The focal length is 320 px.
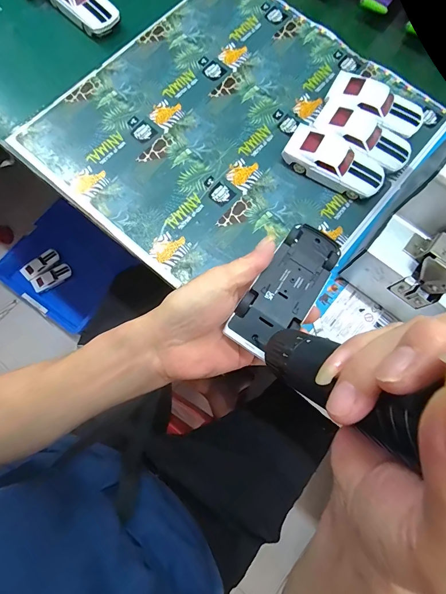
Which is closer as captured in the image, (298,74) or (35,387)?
(35,387)

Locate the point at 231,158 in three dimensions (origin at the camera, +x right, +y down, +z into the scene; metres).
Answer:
(0.012, -0.188, 0.436)

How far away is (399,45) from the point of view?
1.782 ft

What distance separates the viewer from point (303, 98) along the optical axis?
1.520ft

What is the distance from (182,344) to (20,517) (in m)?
0.22

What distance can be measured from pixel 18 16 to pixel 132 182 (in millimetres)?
338

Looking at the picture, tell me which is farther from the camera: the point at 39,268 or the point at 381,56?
the point at 39,268

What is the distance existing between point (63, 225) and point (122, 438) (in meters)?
0.91

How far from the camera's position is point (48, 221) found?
3.684 feet

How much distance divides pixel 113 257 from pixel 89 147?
75.5cm

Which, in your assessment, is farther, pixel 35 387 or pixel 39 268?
pixel 39 268

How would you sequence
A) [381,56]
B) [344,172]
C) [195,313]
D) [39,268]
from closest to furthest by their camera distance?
1. [195,313]
2. [344,172]
3. [381,56]
4. [39,268]

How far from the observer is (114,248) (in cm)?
115.6

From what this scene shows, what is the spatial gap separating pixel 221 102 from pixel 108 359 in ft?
1.30

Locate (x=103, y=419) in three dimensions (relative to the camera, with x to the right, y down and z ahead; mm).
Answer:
(-176, 180, 475)

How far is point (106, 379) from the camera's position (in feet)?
0.86

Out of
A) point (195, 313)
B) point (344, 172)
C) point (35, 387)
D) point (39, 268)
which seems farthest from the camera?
point (39, 268)

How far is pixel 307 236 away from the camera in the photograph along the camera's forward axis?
11.50 inches

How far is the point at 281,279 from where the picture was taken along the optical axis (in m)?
0.27

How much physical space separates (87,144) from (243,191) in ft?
0.72

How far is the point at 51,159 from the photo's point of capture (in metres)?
0.43

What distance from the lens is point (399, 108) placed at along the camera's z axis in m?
0.44

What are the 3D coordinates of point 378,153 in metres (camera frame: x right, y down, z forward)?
(0.201, -0.186, 0.419)
